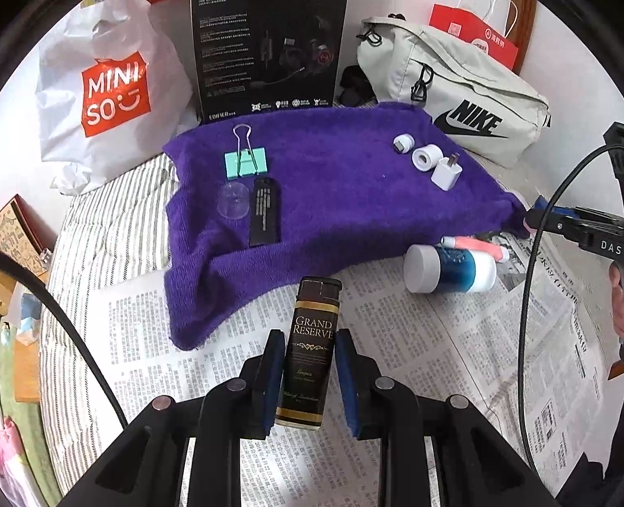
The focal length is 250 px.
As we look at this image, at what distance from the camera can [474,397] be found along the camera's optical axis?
5.07 inches

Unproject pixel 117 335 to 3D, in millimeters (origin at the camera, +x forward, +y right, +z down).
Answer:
(136, -146, 58)

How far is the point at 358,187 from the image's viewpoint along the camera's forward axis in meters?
0.242

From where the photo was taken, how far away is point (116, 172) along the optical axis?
0.789ft

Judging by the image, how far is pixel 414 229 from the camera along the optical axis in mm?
178

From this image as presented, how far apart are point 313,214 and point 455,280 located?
5.04 inches

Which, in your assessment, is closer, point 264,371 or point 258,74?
point 264,371

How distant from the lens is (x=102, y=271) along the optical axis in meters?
0.172

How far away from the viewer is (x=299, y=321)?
121 mm

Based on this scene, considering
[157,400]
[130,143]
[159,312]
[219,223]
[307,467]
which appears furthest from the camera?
[130,143]

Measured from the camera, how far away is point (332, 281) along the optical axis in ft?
0.438

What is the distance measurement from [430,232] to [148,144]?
0.334 meters

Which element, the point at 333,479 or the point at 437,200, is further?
the point at 437,200

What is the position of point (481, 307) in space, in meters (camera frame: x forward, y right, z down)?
(0.176, 0.147, 0.044)

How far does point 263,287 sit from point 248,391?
0.329 ft

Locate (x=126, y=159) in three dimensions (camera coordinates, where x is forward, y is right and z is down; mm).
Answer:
(237, -236, -126)

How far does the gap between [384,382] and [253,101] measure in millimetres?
383

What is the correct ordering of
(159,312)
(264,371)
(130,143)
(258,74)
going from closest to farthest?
(264,371) → (159,312) → (130,143) → (258,74)

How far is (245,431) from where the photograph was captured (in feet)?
0.196

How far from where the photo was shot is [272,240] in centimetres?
18.1

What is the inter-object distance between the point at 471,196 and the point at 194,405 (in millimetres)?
332

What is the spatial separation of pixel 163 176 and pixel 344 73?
38.4 centimetres

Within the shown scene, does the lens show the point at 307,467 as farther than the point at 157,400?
Yes
